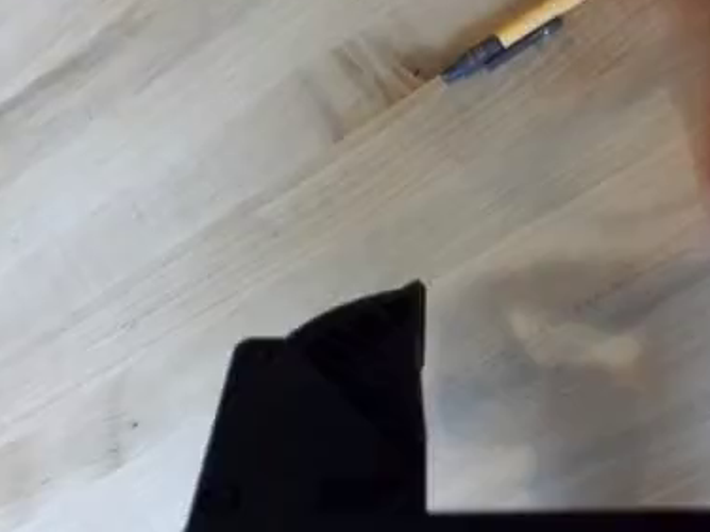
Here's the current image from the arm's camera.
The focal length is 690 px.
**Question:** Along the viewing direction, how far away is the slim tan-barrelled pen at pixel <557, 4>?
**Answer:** It's roughly 33.0 cm from the lens.

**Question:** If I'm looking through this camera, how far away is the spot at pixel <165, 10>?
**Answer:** The camera is 41.2 cm from the spot at pixel <165, 10>.

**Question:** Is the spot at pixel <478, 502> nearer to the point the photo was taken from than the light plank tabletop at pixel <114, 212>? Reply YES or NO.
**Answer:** YES

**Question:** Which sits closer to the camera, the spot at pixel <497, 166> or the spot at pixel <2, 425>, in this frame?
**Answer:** The spot at pixel <497, 166>, it seems.

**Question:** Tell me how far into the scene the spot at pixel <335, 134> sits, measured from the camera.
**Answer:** The depth is 37.2 cm.

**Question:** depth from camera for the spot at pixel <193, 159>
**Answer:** Looks like 39.9 cm.

